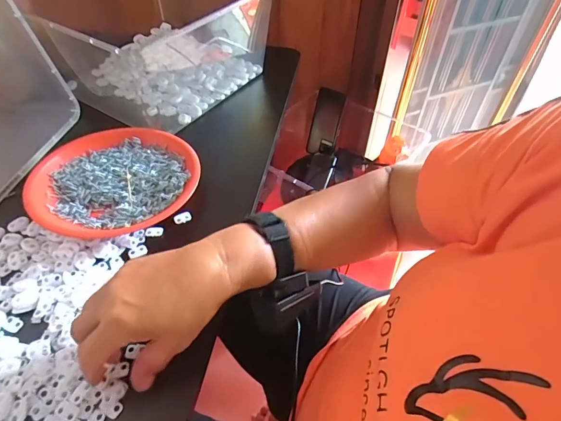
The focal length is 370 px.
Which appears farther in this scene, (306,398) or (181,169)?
(181,169)

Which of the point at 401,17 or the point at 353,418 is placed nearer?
the point at 353,418

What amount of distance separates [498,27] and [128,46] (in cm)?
77.4

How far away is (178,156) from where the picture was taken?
1.607ft

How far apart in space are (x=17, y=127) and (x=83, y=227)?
289 millimetres

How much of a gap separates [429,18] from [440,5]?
0.030m

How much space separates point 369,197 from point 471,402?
8.08 inches

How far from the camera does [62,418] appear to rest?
0.984 feet

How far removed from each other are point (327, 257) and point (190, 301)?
13.3 cm

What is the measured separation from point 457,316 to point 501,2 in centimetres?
82.5

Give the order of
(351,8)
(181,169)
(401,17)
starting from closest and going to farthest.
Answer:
(181,169)
(351,8)
(401,17)

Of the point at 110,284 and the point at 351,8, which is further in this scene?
the point at 351,8

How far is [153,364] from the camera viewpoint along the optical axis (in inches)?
11.79

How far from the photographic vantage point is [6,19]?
0.521 metres

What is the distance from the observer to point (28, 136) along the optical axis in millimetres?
583

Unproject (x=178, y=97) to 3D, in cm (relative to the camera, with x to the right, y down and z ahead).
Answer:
(-16.3, -18.2, 59.7)

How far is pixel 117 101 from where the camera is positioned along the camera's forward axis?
568 mm

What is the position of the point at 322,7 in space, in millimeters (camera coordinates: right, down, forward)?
(87, -422, 775)

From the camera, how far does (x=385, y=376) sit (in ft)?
0.786

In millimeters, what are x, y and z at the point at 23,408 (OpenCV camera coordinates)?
(-210, 161, 303)

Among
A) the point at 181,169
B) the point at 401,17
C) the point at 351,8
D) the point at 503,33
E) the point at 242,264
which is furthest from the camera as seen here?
the point at 401,17

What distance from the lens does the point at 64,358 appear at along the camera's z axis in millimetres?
328

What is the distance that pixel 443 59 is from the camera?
83.7 cm
